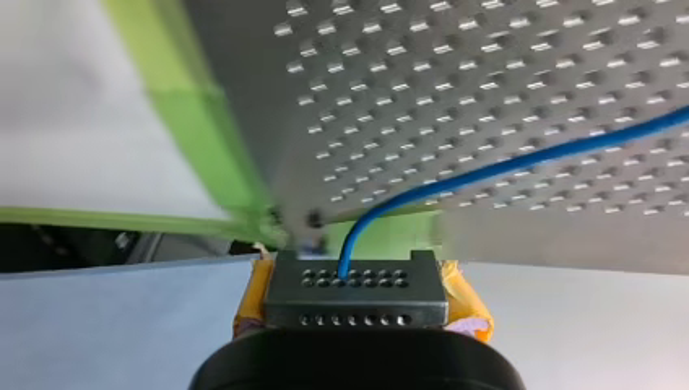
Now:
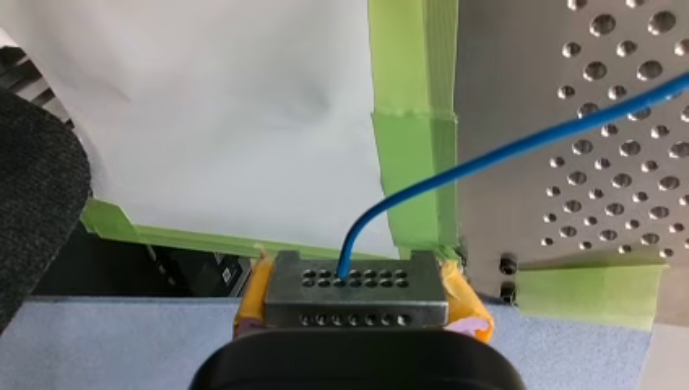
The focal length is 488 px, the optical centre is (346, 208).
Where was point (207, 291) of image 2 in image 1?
[102, 258]
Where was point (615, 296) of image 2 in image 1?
[401, 240]
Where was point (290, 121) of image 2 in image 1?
[76, 98]
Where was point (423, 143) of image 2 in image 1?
[203, 116]
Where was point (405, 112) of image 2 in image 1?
[176, 88]
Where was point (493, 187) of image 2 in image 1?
[277, 153]
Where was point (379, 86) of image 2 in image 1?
[143, 65]
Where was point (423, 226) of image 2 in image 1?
[235, 191]
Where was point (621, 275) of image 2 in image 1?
[403, 222]
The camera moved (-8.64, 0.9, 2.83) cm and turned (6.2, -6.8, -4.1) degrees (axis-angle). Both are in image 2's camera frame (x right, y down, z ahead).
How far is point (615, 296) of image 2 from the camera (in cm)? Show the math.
In image 1: (401, 240)
Lens distortion: small
Without the rotation = (401, 240) rotated by (-6.2, 6.8, 4.1) degrees = (457, 301)
Disparity in x = 457 - 615 = -158 px
Pixels from centre = 457 - 346 = 111 px
Depth = (focal length * move right - pixels from centre * move ahead) / disparity = (488 * (-8.64) - 111 * 2.83) / (-158) = (-4216.32 - 314.13) / (-158) = -4530.45 / (-158) = 28.7 cm
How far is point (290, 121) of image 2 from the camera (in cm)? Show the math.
In image 1: (76, 98)
Lens distortion: small
Without the rotation = (76, 98) rotated by (-6.2, 6.8, 4.1) degrees = (158, 141)
Disparity in x = 158 - 290 = -132 px
Pixels from centre = 158 - 346 = -188 px
Depth = (focal length * move right - pixels from centre * move ahead) / disparity = (488 * (-8.64) - (-188) * 2.83) / (-132) = (-4216.32 - (-532.04)) / (-132) = -3684.28 / (-132) = 27.9 cm
